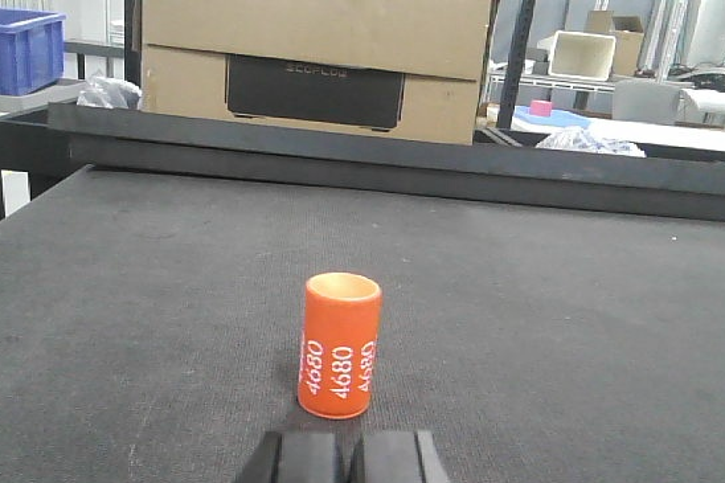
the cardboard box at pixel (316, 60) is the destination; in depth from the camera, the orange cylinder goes farther
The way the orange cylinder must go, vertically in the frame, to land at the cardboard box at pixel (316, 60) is up.
